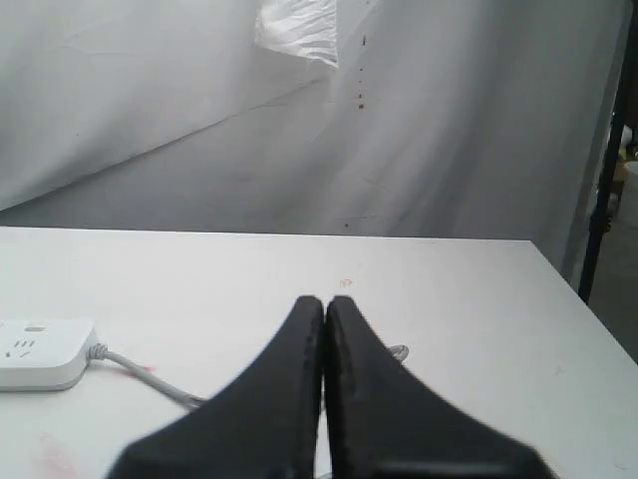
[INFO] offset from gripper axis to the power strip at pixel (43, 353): left: 22.9 centimetres and down: 17.7 centimetres
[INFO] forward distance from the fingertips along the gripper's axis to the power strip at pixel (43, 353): 25.2 centimetres
